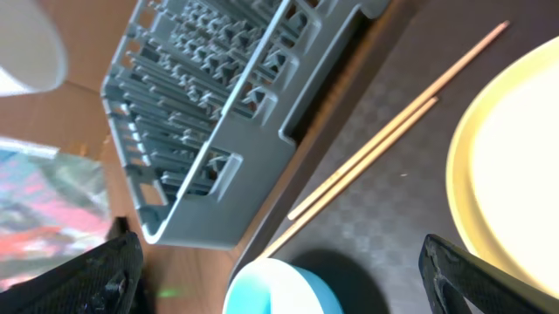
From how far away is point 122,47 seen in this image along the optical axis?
59.7cm

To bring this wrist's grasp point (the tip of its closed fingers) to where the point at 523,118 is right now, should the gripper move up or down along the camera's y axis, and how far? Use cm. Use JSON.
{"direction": "up", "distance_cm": 5.9}

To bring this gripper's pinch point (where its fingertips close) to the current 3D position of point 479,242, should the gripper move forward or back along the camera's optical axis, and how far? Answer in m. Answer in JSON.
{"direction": "forward", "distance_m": 0.083}

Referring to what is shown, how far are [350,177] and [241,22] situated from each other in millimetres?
311

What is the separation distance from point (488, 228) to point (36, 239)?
123.6 centimetres

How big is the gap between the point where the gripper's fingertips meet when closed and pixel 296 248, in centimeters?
19.9

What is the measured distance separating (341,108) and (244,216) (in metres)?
0.164

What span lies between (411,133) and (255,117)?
0.459 ft

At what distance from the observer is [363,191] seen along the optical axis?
25.1 cm

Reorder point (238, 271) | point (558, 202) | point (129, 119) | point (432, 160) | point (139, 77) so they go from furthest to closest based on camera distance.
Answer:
point (139, 77) > point (129, 119) > point (238, 271) > point (432, 160) > point (558, 202)

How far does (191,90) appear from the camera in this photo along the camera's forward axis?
49.7 centimetres

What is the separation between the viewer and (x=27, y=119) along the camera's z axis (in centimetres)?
73.7

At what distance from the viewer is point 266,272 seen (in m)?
0.260

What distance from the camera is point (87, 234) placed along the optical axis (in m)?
1.016

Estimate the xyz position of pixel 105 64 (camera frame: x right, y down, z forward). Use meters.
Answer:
(-0.457, -0.242, 0.748)

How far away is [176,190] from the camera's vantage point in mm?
404

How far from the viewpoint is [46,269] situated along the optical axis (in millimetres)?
1016

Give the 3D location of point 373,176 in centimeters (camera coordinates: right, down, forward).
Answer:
(8.4, 1.8, 24.8)

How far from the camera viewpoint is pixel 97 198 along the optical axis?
3.143 feet

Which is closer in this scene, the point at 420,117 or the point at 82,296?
the point at 82,296

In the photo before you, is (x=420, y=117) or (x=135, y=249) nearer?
(x=135, y=249)

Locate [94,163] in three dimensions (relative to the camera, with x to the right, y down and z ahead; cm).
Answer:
(-57.7, 2.5, 89.1)

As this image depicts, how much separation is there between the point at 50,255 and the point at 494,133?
130.4 cm

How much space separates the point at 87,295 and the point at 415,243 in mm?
210

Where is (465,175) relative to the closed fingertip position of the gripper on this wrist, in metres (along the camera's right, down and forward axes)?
(0.130, -0.021, 0.098)

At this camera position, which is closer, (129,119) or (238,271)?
(238,271)

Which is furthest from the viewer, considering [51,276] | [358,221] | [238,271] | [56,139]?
[56,139]
